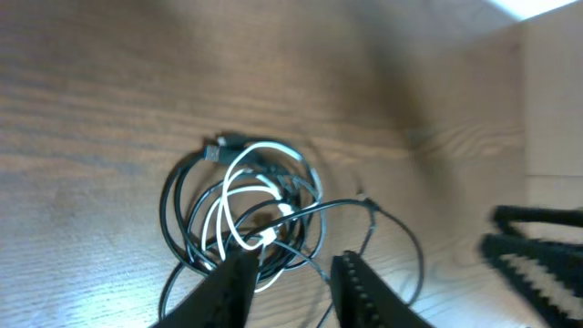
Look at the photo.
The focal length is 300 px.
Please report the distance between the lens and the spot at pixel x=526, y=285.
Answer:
0.173 m
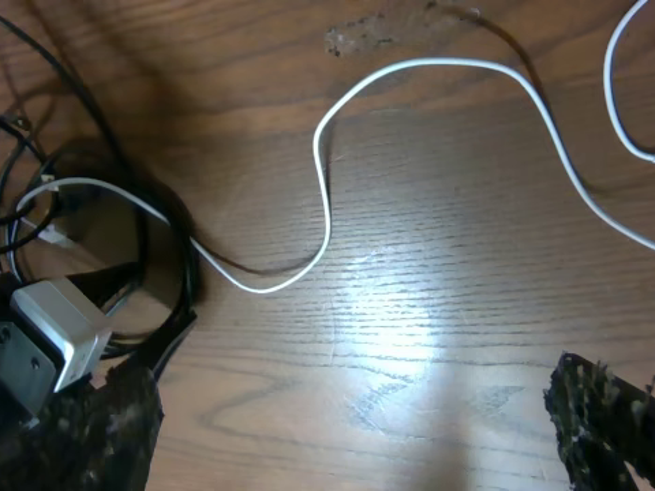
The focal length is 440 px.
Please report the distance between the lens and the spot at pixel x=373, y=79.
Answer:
0.242 m
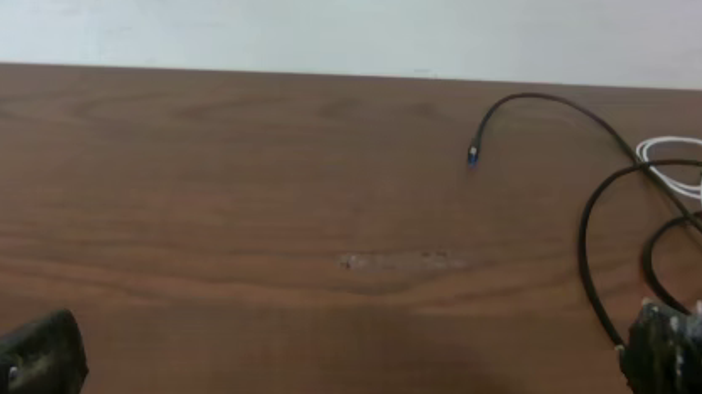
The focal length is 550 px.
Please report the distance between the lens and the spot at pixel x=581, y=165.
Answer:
0.481 m
